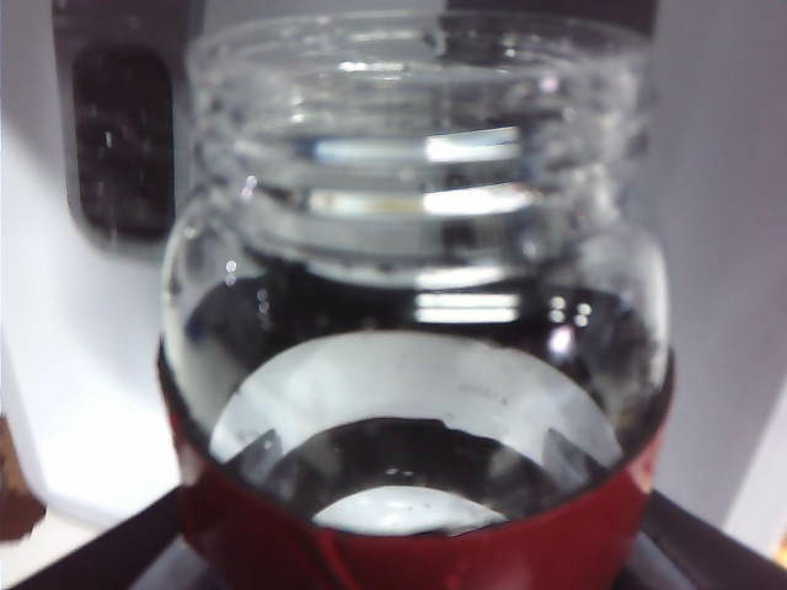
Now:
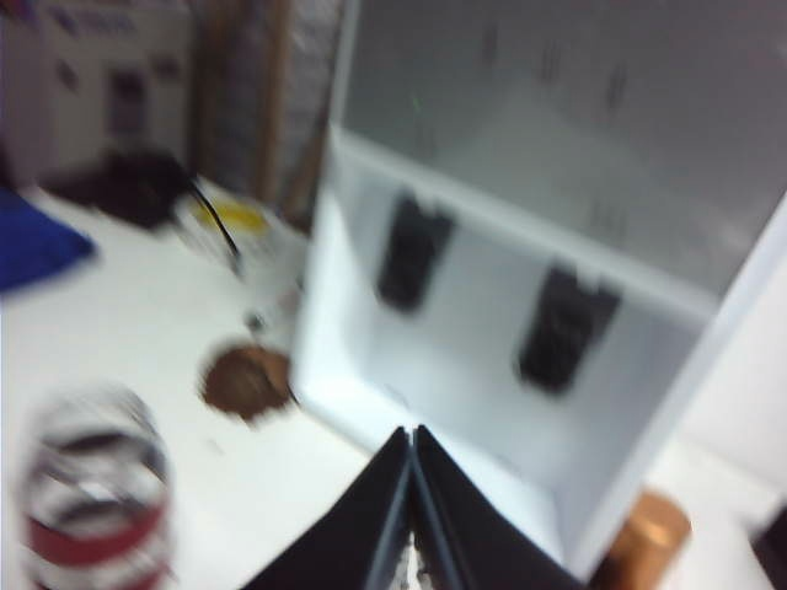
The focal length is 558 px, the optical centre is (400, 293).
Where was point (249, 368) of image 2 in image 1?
out of view
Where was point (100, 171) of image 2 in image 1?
out of view
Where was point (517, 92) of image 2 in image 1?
out of view
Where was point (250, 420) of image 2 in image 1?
out of view
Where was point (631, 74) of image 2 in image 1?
out of view
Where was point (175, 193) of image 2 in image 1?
out of view
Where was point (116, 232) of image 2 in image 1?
out of view
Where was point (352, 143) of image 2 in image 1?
out of view
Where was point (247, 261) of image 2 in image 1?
out of view
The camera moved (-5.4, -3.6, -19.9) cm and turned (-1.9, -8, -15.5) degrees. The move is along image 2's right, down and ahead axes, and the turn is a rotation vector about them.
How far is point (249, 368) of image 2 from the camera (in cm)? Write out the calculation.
Same point in image 1: out of view, so can't triangulate
Estimated depth: about 48.8 cm
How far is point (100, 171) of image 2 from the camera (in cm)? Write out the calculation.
Same point in image 1: out of view, so can't triangulate
Estimated depth: about 66.7 cm
